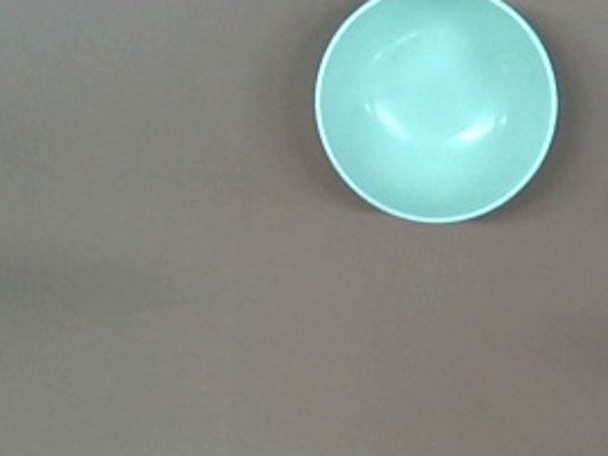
depth at the point at x=248, y=368 (centimeters): 61.2
camera-to-point at x=386, y=364 distance (centimeters): 59.4
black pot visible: no
pixel of the green bowl: x=436, y=100
